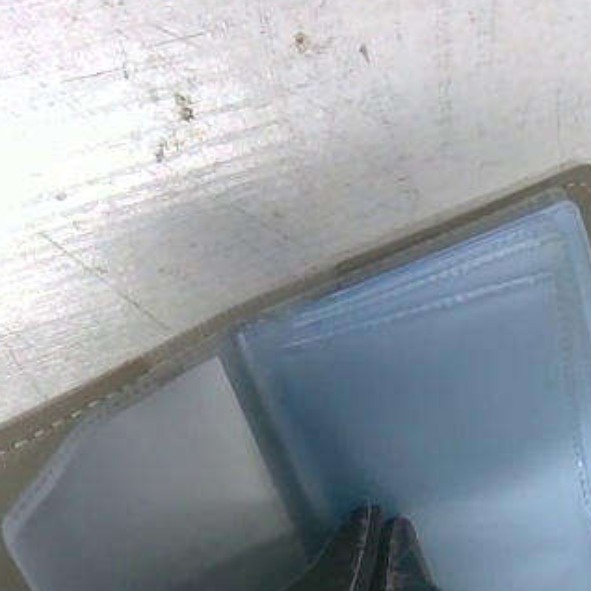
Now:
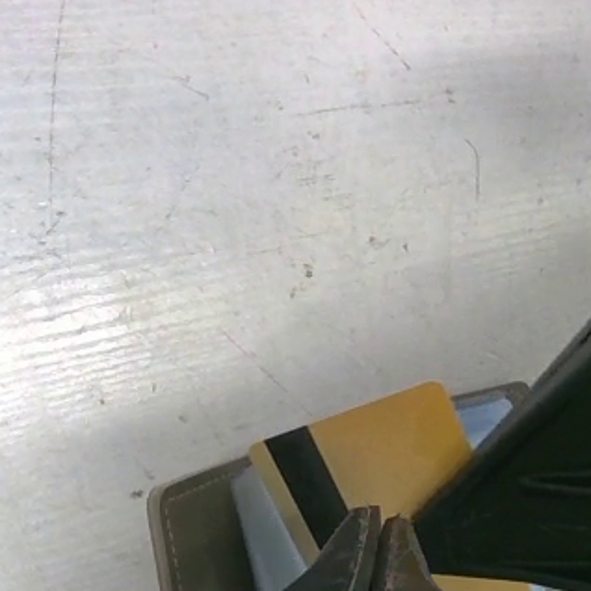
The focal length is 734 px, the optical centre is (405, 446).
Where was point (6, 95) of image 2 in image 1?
out of view
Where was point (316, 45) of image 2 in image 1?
out of view
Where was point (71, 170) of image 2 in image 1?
out of view
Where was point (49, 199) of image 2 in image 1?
out of view
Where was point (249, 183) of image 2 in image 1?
out of view
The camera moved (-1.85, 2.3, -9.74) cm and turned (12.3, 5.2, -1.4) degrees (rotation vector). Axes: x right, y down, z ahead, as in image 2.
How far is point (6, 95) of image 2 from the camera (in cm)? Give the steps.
Same point in image 1: out of view, so can't triangulate
Estimated depth ~ 19.7 cm
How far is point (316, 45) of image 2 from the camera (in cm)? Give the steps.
Same point in image 1: out of view, so can't triangulate
Estimated depth ~ 22.5 cm
